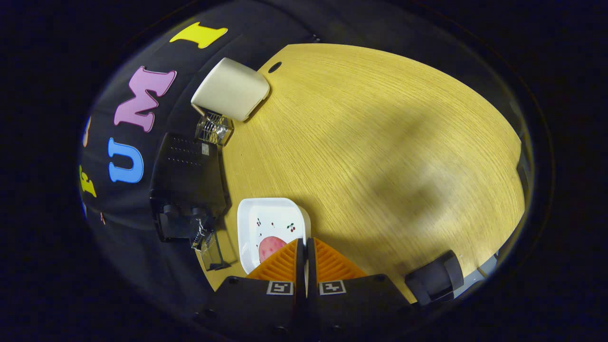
- est. distance the black toaster oven near (187, 185) to the spot at (310, 98): 30.7 centimetres
- 3D dist the white dish near (266, 213) to the wooden table near (380, 142): 18.5 centimetres
- camera-to-wooden table near (380, 142) distance: 15.0 centimetres
- depth of the spot at (204, 201): 26.8 centimetres
